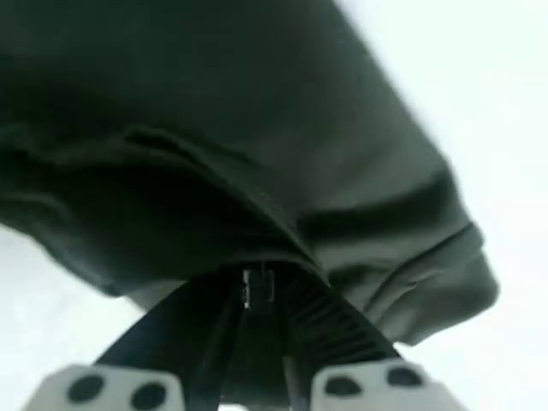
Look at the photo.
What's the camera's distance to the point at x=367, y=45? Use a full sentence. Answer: The distance between the lens and the point at x=367, y=45 is 133mm.
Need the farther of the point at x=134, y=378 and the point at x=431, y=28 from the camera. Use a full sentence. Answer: In this photo, of the point at x=134, y=378 and the point at x=431, y=28, the more distant one is the point at x=431, y=28.
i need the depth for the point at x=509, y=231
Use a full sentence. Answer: From where the picture was taken, the point at x=509, y=231 is about 170mm away.
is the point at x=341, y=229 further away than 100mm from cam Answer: Yes.
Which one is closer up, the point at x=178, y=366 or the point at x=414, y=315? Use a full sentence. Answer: Between the point at x=178, y=366 and the point at x=414, y=315, the one more in the foreground is the point at x=178, y=366.
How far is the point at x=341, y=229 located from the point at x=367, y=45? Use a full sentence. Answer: The vector from the point at x=341, y=229 to the point at x=367, y=45 has a length of 65mm.
